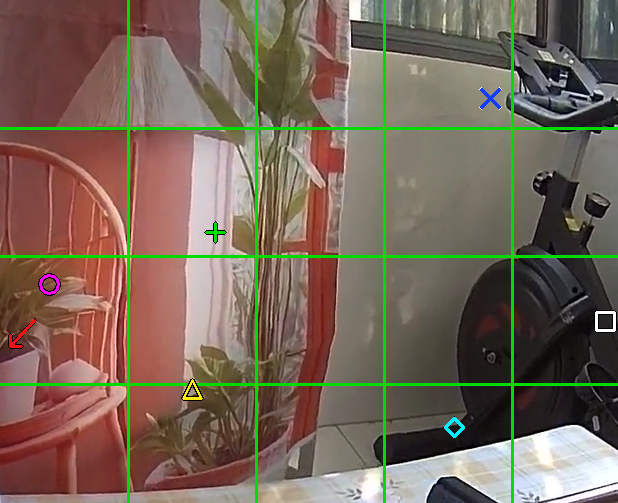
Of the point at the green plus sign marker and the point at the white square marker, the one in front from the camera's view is the point at the green plus sign marker.
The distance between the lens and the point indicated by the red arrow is 706 millimetres.
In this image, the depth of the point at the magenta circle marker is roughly 742 millimetres.
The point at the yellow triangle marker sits 998 millimetres from the camera.
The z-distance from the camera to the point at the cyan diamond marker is 1663 millimetres.
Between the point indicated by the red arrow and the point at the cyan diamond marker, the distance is 1251 millimetres.
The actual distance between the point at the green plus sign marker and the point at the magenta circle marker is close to 287 millimetres.
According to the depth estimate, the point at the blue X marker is 1677 millimetres from the camera.
